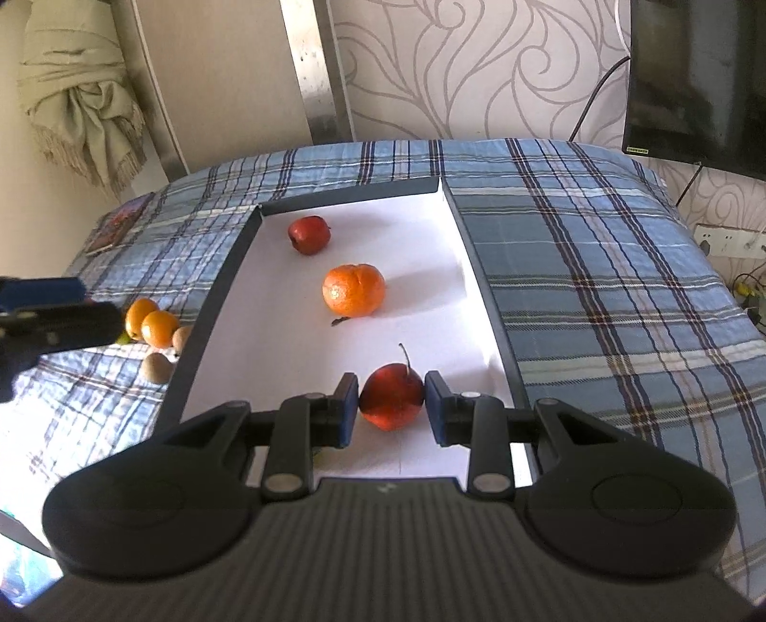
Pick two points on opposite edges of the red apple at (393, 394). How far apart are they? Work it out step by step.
Actual size ≈ 2.7 cm
Edge pixels: (372, 424), (412, 369)
Size in the image = √((412 − 372)² + (424 − 369)²) = 68 px
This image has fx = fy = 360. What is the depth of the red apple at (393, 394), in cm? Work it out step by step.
Distance = focal length × actual size ÷ size in the image = 360 × 2.7 ÷ 68 = 14.3 cm
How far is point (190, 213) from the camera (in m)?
0.423
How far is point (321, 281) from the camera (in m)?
0.271
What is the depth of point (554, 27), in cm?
39.2
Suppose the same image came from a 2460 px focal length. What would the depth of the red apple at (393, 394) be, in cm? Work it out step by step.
Distance = focal length × actual size ÷ size in the image = 2460 × 2.7 ÷ 68 = 97.7 cm
